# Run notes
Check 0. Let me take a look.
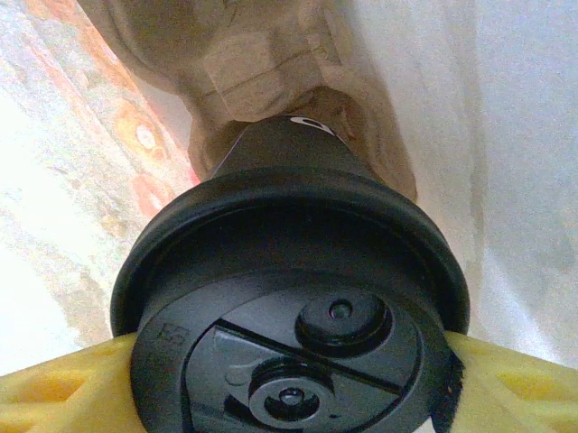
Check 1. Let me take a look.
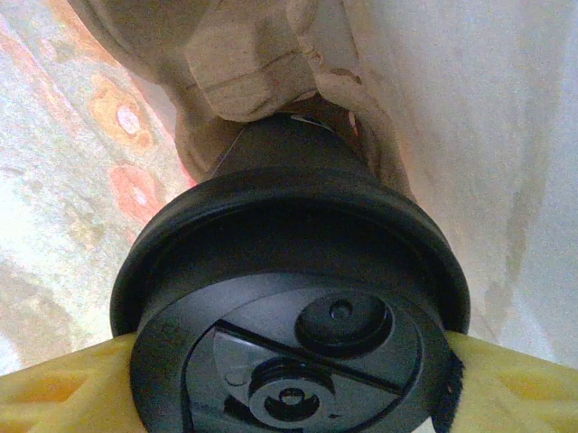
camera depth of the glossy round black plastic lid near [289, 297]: 7 centimetres
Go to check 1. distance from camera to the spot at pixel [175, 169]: 21 centimetres
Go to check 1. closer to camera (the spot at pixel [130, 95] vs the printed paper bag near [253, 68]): The printed paper bag near [253, 68]
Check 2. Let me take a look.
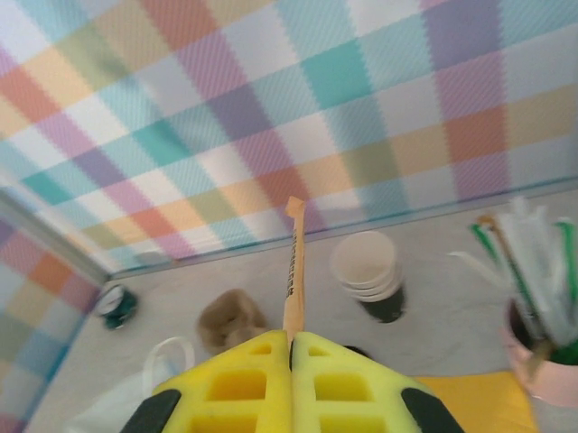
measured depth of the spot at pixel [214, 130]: 64 centimetres
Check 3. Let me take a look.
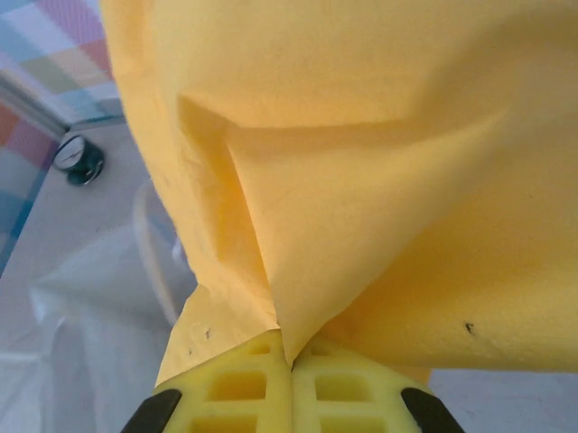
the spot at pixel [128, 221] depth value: 66 centimetres
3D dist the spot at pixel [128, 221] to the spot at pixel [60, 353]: 42 centimetres
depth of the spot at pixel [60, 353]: 27 centimetres
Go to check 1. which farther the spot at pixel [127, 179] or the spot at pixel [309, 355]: The spot at pixel [127, 179]
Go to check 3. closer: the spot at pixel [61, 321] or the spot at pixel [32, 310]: The spot at pixel [61, 321]
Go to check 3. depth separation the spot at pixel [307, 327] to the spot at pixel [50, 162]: 80 centimetres
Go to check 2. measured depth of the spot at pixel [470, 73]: 51 centimetres
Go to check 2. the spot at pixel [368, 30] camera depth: 48 centimetres
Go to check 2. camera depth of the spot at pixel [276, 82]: 56 centimetres
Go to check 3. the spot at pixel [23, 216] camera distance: 82 centimetres
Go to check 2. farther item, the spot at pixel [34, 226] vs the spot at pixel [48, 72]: The spot at pixel [34, 226]
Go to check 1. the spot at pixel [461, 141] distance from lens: 21 centimetres
